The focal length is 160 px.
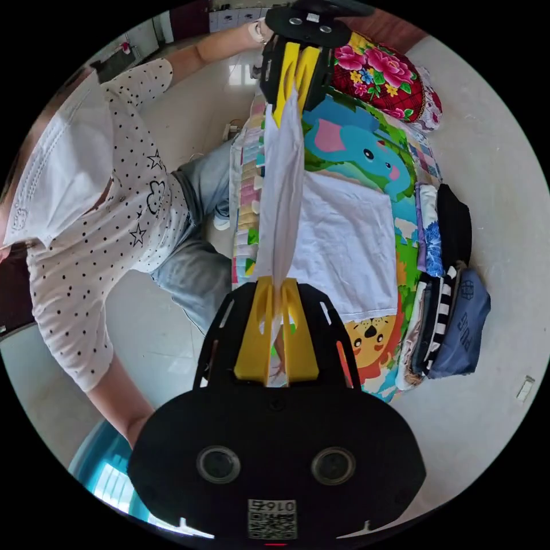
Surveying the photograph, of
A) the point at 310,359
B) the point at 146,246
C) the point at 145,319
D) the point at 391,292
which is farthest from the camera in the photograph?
the point at 145,319

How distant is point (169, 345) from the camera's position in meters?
1.47

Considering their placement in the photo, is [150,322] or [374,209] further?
[150,322]

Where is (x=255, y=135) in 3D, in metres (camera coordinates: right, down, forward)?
(-0.094, -0.617, 0.520)

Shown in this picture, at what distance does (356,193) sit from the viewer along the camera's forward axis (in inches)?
21.62

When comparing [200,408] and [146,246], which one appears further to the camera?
[146,246]

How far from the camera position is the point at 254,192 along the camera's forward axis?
52.7cm

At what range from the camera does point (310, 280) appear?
0.54m

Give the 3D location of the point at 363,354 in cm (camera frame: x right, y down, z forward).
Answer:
(40.0, 34.4, 63.8)

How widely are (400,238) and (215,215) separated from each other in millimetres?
1200

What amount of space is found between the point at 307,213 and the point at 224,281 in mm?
452

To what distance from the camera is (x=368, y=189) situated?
0.57 metres

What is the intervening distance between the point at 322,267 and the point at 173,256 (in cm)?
66.4

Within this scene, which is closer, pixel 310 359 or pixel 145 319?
pixel 310 359

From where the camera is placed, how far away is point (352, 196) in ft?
1.79

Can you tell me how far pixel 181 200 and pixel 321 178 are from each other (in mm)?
627

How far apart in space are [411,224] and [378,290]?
0.45 meters

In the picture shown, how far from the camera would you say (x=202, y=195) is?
2.400ft

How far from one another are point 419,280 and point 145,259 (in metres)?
1.35

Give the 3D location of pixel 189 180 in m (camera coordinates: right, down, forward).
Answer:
(-0.447, -0.510, 0.657)

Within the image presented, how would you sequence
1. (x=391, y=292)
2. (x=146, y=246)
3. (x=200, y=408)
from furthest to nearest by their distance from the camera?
(x=391, y=292) → (x=146, y=246) → (x=200, y=408)

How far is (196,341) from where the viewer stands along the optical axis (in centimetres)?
148.5

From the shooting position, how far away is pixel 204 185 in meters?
0.70
